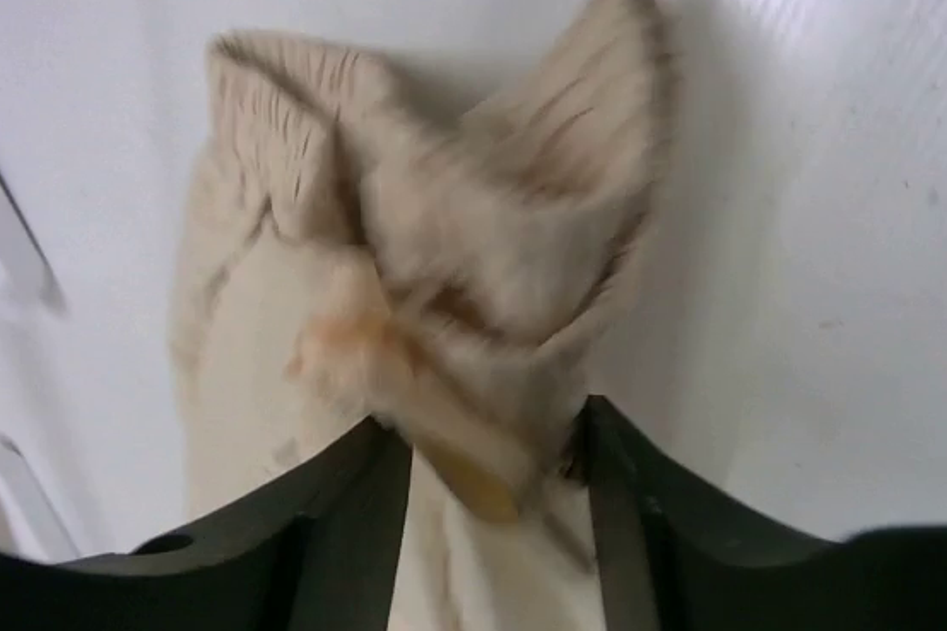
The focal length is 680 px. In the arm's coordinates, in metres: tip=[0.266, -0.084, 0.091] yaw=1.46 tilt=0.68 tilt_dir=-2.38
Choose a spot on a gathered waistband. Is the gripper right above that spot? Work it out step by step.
Gathered waistband: at (467, 235)
Where the gripper would land: (497, 412)
Gap right in the picture ≈ -0.014 m
Gap up in the picture ≈ 0.035 m
Picture right, in the arm's axes = (cos(yaw), sin(yaw)) = (cos(1.46), sin(1.46)) = (0.111, 0.994)
Picture up, in the arm's axes = (-sin(yaw), cos(yaw)) = (-0.994, 0.111)
Move = gap right × picture right + gap up × picture up = -0.014 × (0.111, 0.994) + 0.035 × (-0.994, 0.111) = (-0.036, -0.010) m
New position = tip + move = (0.266, -0.084) + (-0.036, -0.010) = (0.230, -0.094) m
Length of the move = √((-0.036)² + (-0.010)²) = 0.037 m
Lined up (within 0.02 m)? 0.037 ≥ 0.02, so no
